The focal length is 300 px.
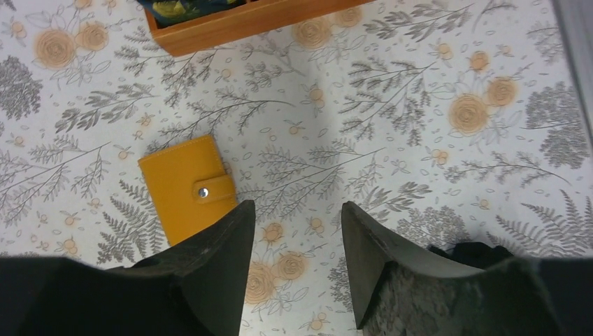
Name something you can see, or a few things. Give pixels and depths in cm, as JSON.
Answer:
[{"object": "card holder", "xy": [185, 185], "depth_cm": 29.2}, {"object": "orange tray", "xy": [245, 24], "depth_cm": 27.9}, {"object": "black cloth", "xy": [475, 252], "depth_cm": 29.2}]

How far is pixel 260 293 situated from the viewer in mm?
312

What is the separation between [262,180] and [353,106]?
0.392 ft

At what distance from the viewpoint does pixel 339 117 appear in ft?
1.013

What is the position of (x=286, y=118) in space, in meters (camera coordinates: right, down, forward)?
(-0.013, -0.054, 0.308)

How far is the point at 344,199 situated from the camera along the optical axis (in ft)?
1.019

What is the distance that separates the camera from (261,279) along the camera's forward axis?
0.312 meters

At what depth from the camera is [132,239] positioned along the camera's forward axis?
31.0 cm

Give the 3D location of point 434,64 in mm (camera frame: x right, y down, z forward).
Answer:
(138, -109, 308)

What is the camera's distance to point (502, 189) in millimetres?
311

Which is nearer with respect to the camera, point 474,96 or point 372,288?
point 372,288

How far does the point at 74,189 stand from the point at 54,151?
4.4 cm

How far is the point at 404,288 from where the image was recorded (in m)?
0.062

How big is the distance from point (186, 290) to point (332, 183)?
0.255 meters

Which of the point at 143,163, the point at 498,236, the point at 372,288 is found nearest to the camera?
the point at 372,288

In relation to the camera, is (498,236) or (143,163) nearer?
(143,163)

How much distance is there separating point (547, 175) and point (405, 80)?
17.7 centimetres

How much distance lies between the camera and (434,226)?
0.312 metres
